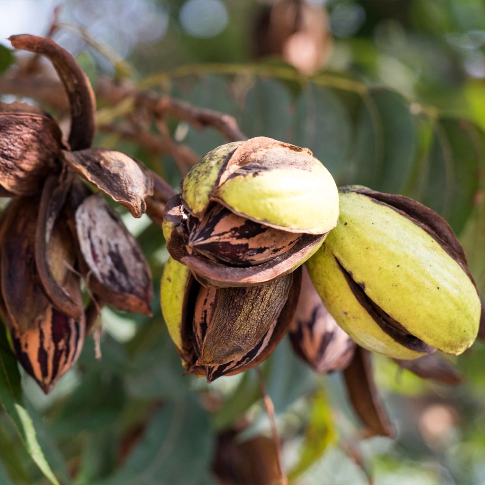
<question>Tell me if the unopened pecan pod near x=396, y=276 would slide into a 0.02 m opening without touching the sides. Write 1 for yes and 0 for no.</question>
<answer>0</answer>
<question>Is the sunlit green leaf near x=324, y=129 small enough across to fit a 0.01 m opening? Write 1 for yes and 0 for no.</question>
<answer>0</answer>
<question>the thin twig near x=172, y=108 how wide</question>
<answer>0.005 m</answer>
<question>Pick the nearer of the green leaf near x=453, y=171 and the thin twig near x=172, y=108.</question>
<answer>the thin twig</answer>
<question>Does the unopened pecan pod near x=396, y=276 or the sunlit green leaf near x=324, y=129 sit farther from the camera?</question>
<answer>the sunlit green leaf</answer>
